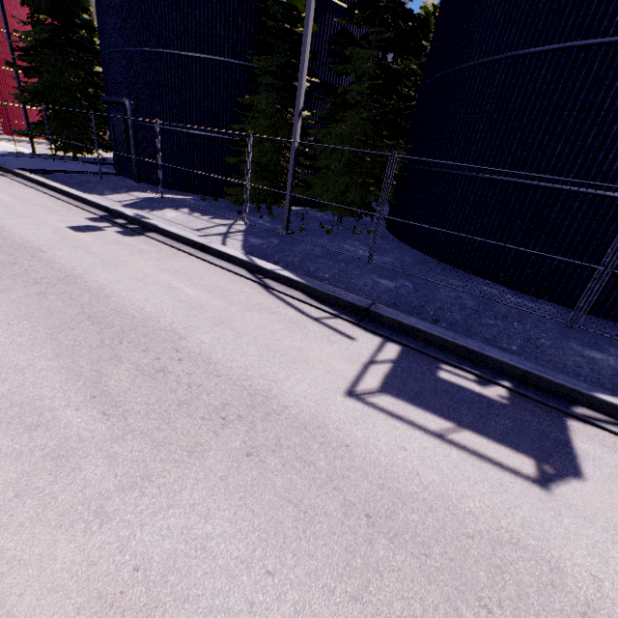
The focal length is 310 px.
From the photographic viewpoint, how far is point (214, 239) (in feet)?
34.4

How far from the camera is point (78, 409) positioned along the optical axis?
3398 mm

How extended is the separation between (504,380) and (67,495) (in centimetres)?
575

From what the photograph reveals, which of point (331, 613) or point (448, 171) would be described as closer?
point (331, 613)

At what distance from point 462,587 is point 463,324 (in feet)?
17.9

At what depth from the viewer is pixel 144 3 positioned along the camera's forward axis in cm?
1384

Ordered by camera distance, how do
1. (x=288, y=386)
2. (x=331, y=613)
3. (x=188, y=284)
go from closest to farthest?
(x=331, y=613), (x=288, y=386), (x=188, y=284)

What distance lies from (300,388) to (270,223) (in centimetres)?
993

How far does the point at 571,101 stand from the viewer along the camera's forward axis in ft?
25.3

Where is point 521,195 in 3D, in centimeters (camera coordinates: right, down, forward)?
(610, -325, 885)

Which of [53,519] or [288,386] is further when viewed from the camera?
[288,386]

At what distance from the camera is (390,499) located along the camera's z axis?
3.00 meters

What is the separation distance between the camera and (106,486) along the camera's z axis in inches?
107

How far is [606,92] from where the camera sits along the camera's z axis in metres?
7.23

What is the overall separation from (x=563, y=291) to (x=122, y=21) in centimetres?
2161

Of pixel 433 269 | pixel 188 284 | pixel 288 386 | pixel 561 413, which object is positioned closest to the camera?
pixel 288 386

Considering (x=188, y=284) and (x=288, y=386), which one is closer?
(x=288, y=386)

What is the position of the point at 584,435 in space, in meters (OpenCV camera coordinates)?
(3.76, 1.73, 4.21)

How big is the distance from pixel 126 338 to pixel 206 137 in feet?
47.1

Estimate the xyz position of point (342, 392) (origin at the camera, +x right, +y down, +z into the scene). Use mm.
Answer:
(462, 1158, 4285)

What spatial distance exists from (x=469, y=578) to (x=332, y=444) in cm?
157

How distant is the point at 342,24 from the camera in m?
14.8

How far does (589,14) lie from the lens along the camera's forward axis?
7227mm
